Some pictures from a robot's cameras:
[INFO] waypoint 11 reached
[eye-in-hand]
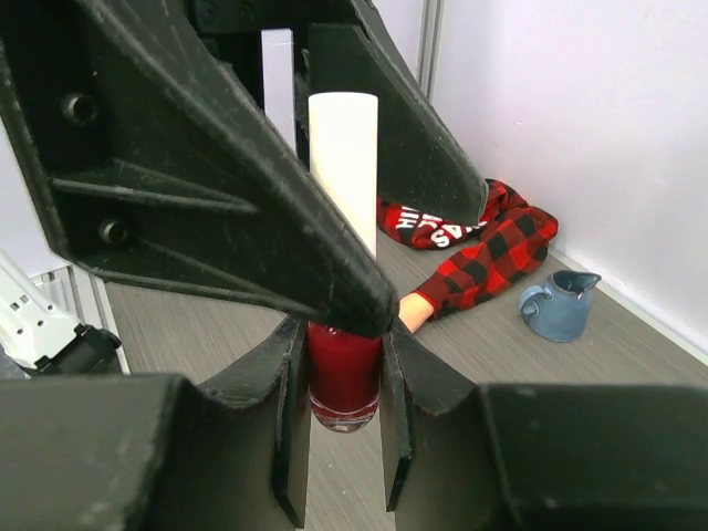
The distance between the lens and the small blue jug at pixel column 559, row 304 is 61 centimetres.
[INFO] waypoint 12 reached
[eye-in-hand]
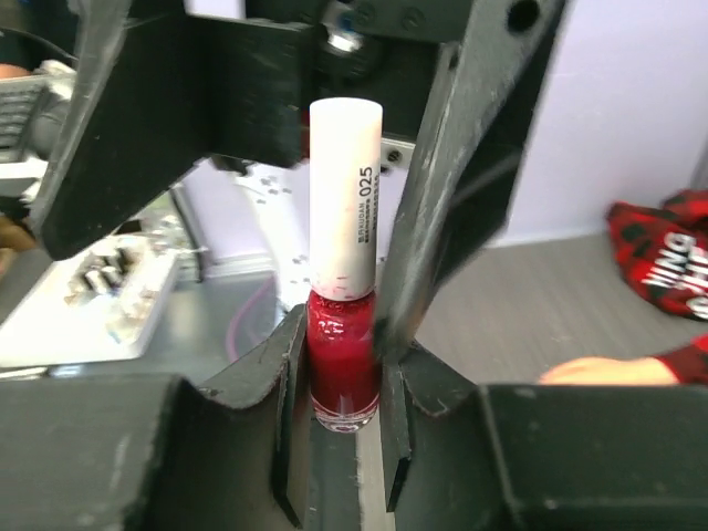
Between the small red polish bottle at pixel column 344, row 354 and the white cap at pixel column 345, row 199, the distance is 4 centimetres.
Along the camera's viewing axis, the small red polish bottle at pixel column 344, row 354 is 11 centimetres out.
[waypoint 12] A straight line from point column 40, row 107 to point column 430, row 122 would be 71 centimetres long.
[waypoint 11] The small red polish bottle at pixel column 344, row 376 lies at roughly 11 centimetres from the camera.
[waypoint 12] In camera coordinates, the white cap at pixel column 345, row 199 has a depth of 9 centimetres.
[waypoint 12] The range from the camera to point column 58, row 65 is 65 centimetres.
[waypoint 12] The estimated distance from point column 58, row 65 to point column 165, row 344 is 47 centimetres.
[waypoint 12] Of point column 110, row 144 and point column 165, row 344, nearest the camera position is point column 110, row 144.
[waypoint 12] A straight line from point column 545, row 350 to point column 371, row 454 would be 30 centimetres long.
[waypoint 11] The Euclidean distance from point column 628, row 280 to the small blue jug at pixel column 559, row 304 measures 20 centimetres.
